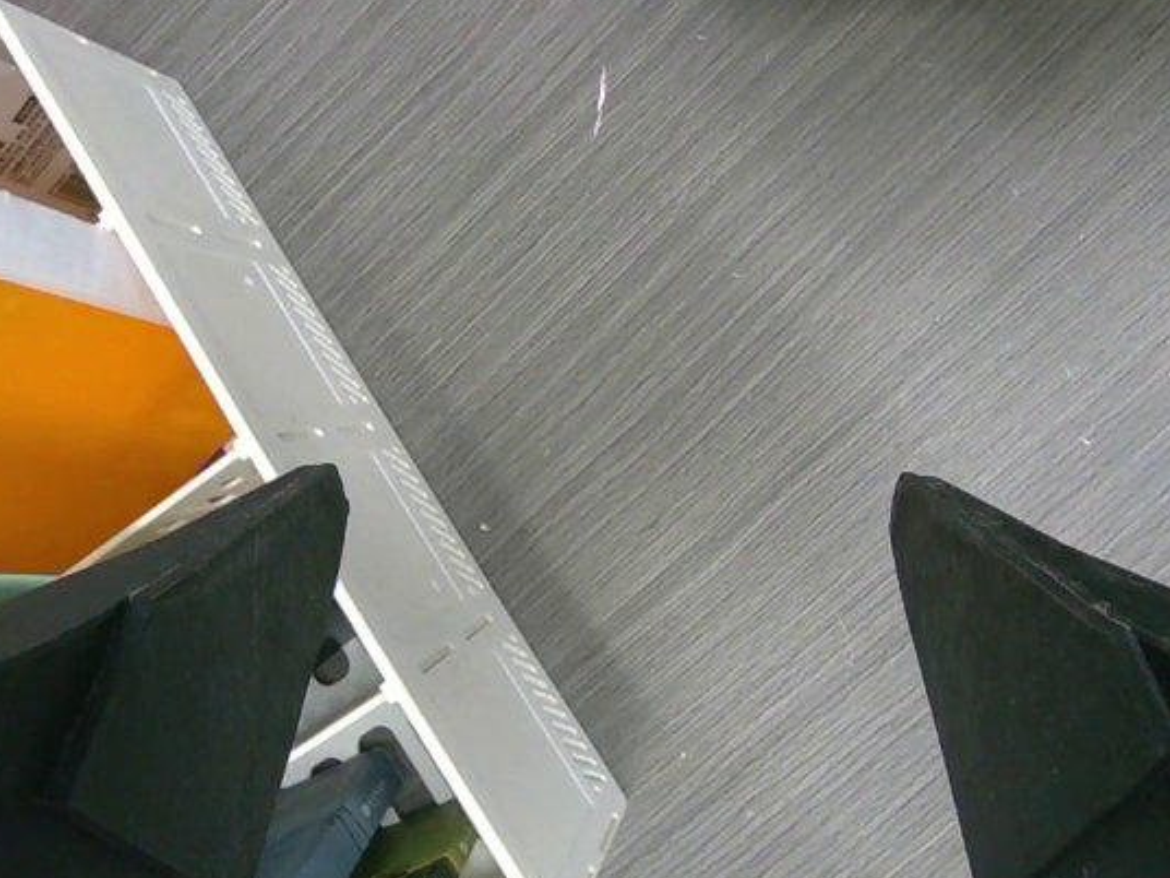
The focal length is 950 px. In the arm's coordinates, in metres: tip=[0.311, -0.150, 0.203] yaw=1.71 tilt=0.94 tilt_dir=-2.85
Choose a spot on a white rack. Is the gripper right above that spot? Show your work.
White rack: pixel (459, 695)
Spot straight below the gripper: (724, 453)
Gap right in the picture: about -0.074 m
Gap up in the picture: about -0.071 m
Picture right, in the arm's axes = (cos(yaw), sin(yaw)) = (cos(1.71), sin(1.71)) = (-0.139, 0.990)
Picture up, in the arm's axes = (-sin(yaw), cos(yaw)) = (-0.990, -0.139)
Move = gap right * picture right + gap up * picture up = -0.074 * (-0.139, 0.990) + (-0.071) * (-0.990, -0.139) = (0.081, -0.063) m
New position = tip + move = (0.311, -0.150) + (0.081, -0.063) = (0.392, -0.213) m
Distance to move = sqrt(0.081^2 + (-0.063)^2) = 0.103 m
Lined up (within 0.02 m)? 0.103 >= 0.02, so no
